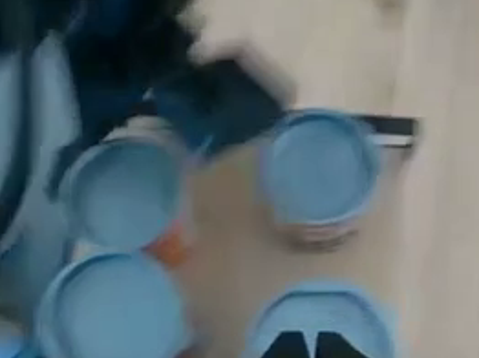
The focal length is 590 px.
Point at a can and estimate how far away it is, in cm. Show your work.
Position in the image: (320, 154)
Edges: (285, 238), (347, 116)
Span in pixels = √((347 − 285)² + (238 − 116)²) = 137 px
Real span ≈ 7.2 cm
Depth = focal length × real span ÷ span in pixels = 590 × 7.2 ÷ 137 = 31.0 cm
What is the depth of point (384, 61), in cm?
54.1
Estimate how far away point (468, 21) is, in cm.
54.1
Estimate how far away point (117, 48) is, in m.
0.258
